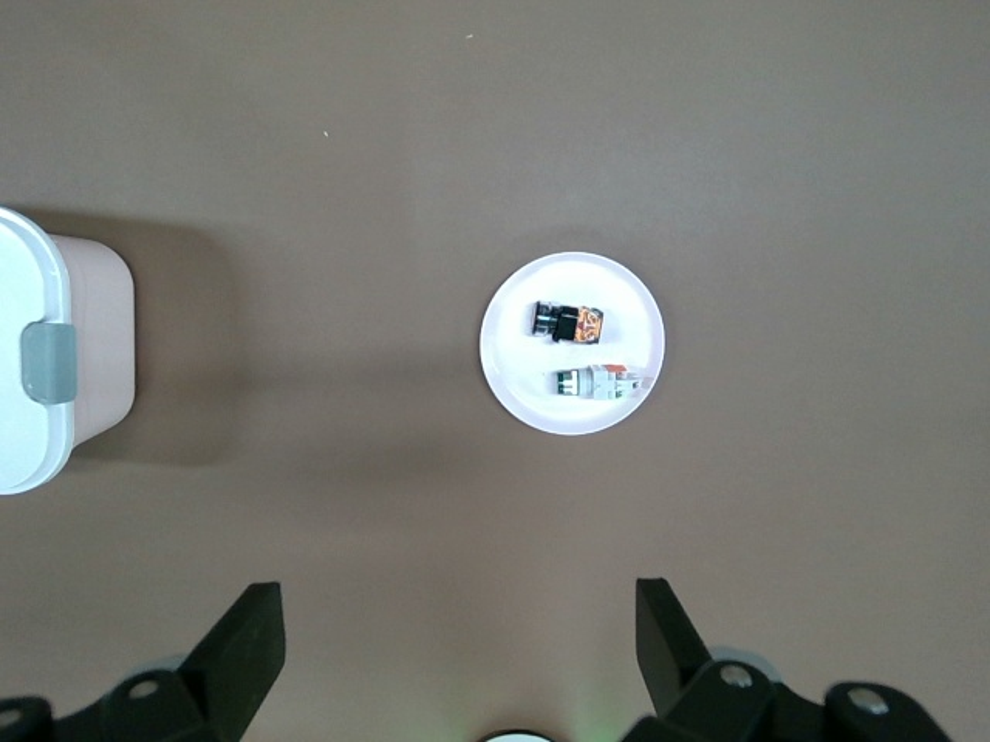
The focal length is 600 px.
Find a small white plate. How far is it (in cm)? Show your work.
Pixel: (520, 362)
Endpoints: (480, 343), (664, 343)
Size in pixels = 664 - 480 = 184 px
Physical size ~ 18.7 cm
Depth = focal length * physical size / size in pixels = 600 * 18.7 / 184 = 61.0 cm
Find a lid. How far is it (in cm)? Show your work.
Pixel: (36, 313)
Endpoints: (38, 228), (38, 484)
Size in pixels = 484 - 228 = 256 px
Physical size ~ 21.2 cm
Depth = focal length * physical size / size in pixels = 600 * 21.2 / 256 = 49.7 cm
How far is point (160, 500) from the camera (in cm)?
65.7
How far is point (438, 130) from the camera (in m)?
0.586
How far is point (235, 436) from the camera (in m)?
0.643
